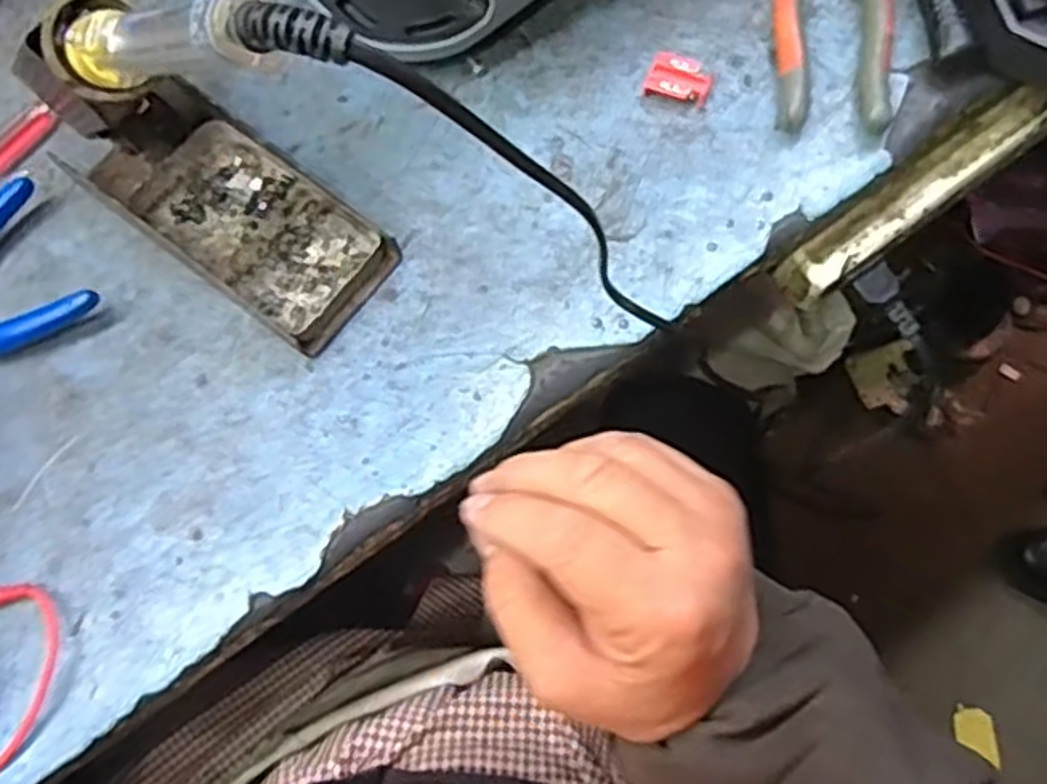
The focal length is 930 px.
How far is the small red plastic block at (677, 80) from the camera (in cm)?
46.2
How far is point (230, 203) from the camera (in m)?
0.425
